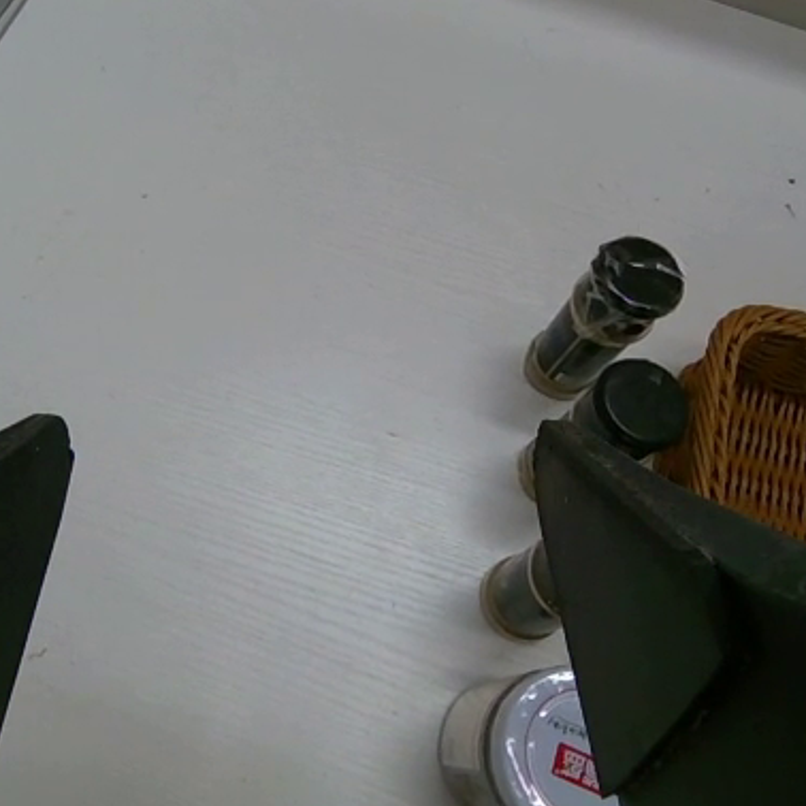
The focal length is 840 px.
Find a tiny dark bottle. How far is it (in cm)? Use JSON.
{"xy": [630, 286], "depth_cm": 36.4}
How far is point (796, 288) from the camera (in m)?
0.502
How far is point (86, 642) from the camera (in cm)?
37.5
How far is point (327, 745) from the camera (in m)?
0.367
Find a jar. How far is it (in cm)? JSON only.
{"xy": [517, 760], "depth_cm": 28.7}
